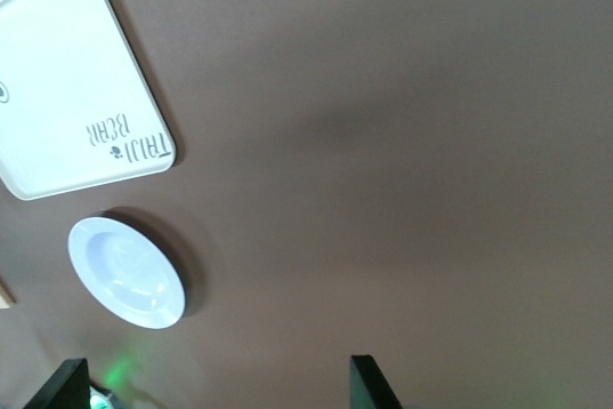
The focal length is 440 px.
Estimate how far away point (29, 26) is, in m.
0.558
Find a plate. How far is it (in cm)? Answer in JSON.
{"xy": [124, 271], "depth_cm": 73.6}
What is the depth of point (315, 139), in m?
0.473
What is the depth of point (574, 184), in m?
0.387
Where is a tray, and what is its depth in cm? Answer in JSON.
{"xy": [40, 74], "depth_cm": 59.3}
